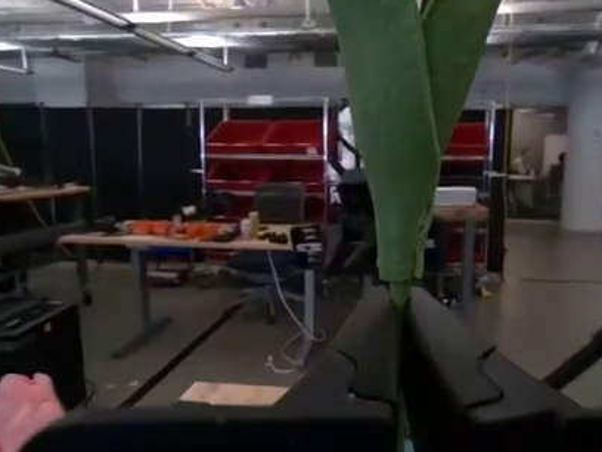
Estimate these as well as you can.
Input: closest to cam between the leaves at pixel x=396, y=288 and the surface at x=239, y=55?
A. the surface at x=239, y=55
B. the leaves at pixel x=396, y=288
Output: B
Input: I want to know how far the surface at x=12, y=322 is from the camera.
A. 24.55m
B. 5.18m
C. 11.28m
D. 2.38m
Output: D
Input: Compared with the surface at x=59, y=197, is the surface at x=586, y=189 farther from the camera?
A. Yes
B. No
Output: A
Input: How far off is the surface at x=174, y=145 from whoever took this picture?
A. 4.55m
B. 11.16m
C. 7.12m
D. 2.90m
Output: A
